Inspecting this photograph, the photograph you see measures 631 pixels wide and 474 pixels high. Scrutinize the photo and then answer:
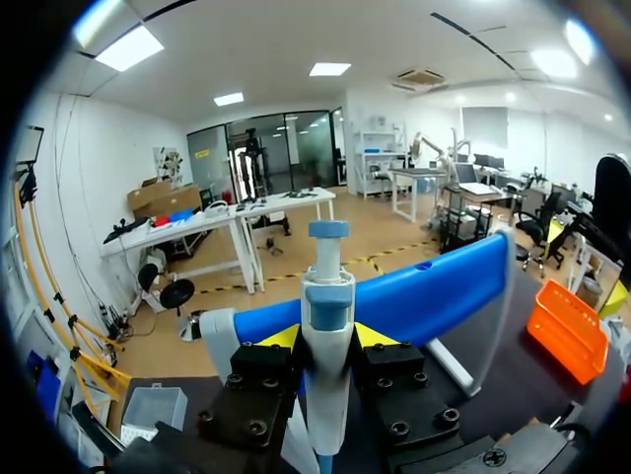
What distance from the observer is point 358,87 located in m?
3.662

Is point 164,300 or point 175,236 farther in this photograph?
point 175,236

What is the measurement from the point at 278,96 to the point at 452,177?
4.202 meters

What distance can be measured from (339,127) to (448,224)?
179.77 inches

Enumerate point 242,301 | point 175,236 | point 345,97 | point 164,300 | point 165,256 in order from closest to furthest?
point 164,300 → point 175,236 → point 242,301 → point 165,256 → point 345,97

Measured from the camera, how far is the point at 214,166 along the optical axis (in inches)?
185.68

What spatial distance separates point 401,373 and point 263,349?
2.48 inches

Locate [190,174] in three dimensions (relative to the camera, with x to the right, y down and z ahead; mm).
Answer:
(-3563, -1932, 4466)

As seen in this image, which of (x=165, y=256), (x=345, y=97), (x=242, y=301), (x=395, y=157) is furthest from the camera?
(x=395, y=157)

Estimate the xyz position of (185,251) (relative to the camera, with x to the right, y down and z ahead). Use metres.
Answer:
(-2.000, 0.057, 2.524)

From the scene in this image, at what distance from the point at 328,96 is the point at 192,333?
5656mm

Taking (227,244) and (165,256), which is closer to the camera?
(165,256)

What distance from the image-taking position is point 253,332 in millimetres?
106

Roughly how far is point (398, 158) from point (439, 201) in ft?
6.269

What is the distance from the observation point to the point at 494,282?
0.544 ft

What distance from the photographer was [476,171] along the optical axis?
3.882 m

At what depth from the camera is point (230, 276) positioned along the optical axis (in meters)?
2.081

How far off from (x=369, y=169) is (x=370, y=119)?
1203 mm

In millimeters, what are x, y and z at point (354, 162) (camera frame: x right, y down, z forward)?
(667, -1945, 4500)

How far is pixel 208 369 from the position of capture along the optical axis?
107.5 cm

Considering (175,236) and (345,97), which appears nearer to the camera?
(175,236)

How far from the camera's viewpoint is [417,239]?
2454 millimetres

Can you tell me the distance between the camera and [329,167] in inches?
223.87
